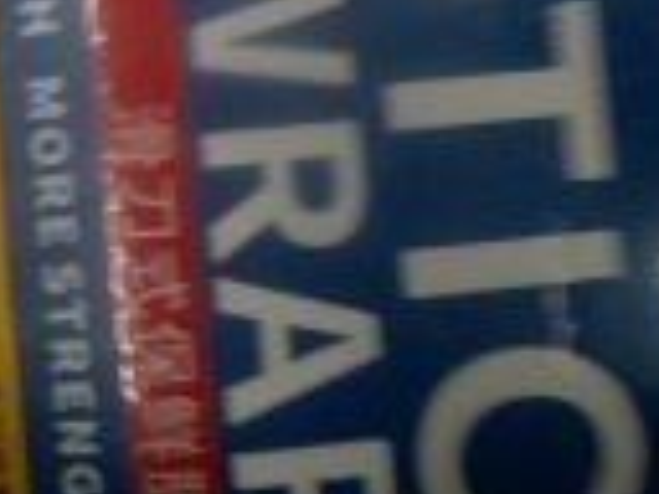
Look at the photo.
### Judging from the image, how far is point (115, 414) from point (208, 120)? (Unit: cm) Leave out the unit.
2

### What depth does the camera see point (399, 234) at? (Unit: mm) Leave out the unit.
71

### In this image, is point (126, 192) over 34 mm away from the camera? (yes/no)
yes

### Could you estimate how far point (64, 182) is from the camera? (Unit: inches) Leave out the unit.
3

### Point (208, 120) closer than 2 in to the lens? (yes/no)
no

